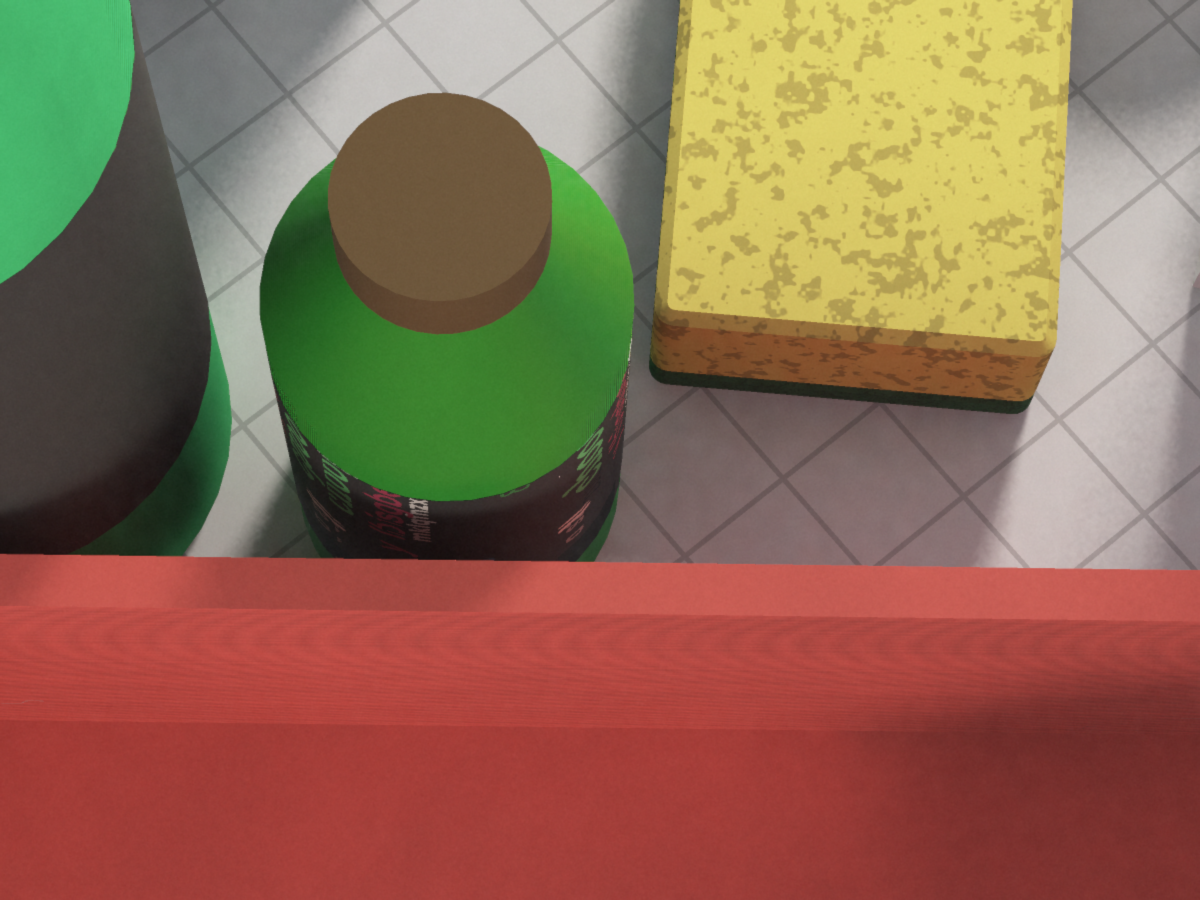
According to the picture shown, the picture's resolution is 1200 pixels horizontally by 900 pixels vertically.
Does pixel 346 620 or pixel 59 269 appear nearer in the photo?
pixel 59 269

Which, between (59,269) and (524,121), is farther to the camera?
(524,121)

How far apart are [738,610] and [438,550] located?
0.053 meters

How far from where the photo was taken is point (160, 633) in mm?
507

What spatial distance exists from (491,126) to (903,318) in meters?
0.115

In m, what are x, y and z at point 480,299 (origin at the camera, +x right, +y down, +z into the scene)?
(-0.016, -0.020, 0.456)

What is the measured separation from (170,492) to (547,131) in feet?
0.332

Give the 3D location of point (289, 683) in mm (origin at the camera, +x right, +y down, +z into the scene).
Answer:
(-49, 36, 536)

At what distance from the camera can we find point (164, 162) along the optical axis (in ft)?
1.552

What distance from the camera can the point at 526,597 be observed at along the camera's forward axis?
0.495 m

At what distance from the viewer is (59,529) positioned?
519 millimetres

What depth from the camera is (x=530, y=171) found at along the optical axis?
0.459m

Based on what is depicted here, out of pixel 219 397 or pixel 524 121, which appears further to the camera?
pixel 524 121

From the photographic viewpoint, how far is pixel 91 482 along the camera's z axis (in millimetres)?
510

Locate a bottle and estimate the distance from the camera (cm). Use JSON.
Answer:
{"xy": [450, 342], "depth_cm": 46.9}

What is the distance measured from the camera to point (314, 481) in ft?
1.711

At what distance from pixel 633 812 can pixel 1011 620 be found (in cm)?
9.0

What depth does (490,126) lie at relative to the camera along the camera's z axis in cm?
46.1
